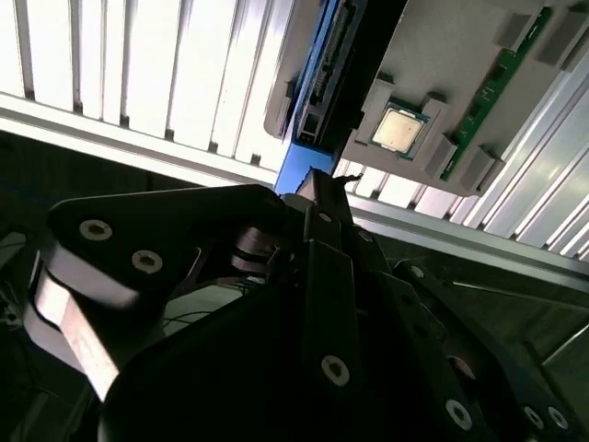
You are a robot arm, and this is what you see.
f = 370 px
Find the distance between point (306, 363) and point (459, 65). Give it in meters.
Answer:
0.29 m
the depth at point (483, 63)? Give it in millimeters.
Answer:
275 mm
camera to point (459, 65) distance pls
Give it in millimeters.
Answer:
276 mm
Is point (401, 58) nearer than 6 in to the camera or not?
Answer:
Nope
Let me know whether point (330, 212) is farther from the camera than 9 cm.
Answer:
Yep
